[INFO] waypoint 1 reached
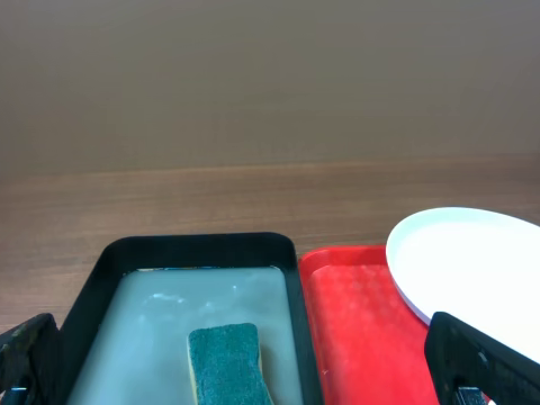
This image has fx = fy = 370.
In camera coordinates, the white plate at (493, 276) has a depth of 367 mm.
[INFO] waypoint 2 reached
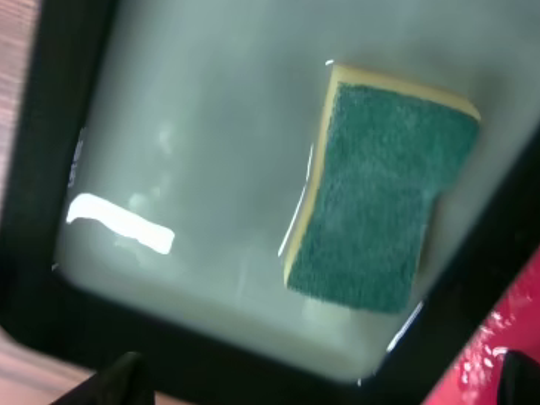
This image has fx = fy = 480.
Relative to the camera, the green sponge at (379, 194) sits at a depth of 176 mm.
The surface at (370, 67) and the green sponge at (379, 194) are 51 mm apart.
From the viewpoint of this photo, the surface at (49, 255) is 235 mm away.
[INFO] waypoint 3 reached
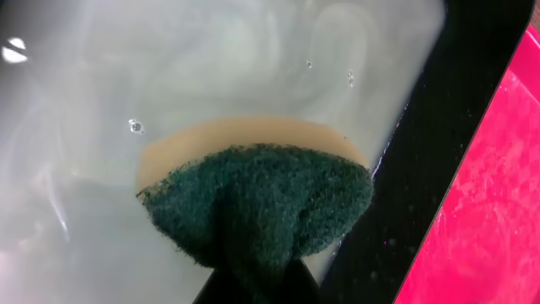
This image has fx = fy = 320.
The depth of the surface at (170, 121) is 127 mm.
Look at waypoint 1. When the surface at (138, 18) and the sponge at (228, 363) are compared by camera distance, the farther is the surface at (138, 18).
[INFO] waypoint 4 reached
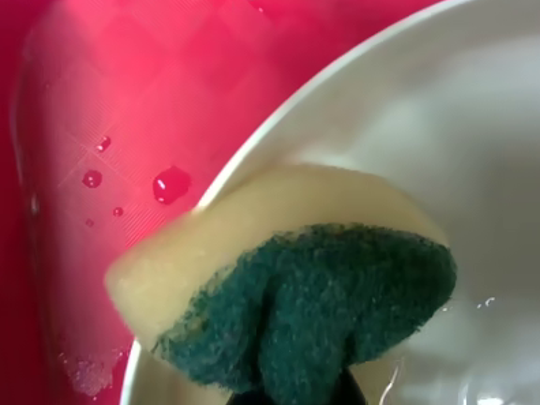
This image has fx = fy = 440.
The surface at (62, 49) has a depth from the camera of 89 mm.
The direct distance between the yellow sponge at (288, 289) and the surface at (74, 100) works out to 58 mm.
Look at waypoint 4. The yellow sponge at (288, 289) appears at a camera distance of 67 mm.
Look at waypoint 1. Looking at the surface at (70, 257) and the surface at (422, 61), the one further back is the surface at (422, 61).
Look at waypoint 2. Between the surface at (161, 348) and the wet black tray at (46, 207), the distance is 83 mm.
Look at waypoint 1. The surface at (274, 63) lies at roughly 555 mm from the camera.
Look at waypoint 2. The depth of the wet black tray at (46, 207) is 214 mm.
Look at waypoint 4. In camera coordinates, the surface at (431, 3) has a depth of 94 mm.
